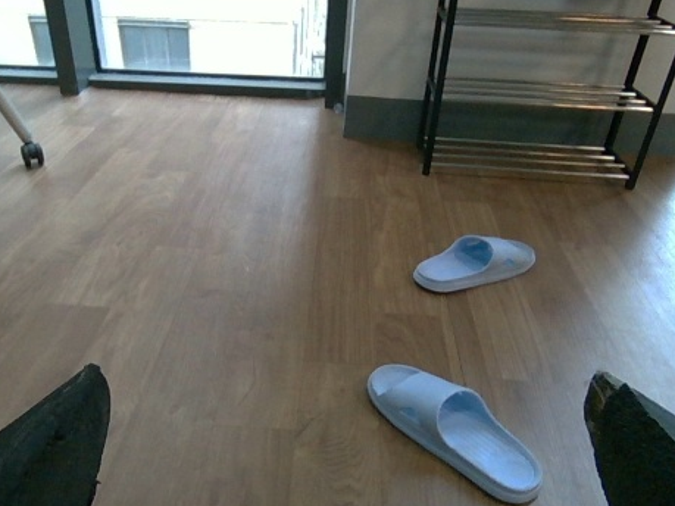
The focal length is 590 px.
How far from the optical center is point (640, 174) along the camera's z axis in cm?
151.9

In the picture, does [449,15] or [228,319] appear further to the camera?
[449,15]

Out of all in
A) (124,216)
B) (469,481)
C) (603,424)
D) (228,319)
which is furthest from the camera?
(124,216)

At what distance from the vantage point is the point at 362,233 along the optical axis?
45.99 inches

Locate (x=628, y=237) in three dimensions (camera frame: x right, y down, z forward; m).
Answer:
(0.584, -0.030, 1.229)

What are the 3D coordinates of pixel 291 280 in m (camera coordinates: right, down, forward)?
(-0.080, 0.047, 1.011)

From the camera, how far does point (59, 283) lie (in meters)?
0.945

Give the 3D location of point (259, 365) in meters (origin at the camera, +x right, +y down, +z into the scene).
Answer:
(-0.110, 0.159, 0.820)

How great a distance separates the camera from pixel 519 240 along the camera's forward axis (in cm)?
118.6

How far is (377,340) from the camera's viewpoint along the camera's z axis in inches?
34.99

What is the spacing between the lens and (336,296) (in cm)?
97.7

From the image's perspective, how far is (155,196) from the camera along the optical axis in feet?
4.088

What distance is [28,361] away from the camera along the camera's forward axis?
0.784 metres

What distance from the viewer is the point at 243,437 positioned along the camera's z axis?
2.334 feet

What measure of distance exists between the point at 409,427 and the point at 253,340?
0.275 meters

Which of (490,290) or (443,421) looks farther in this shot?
(490,290)

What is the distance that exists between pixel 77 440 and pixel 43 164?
1.443 m

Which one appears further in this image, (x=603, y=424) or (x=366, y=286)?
(x=366, y=286)

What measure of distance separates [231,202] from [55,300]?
0.451 metres

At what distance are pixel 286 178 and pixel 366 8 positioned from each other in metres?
0.441

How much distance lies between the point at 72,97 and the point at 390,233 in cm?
121.4

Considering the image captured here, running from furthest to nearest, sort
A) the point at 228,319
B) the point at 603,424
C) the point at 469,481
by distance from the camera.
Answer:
the point at 228,319 → the point at 469,481 → the point at 603,424

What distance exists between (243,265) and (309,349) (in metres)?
0.247
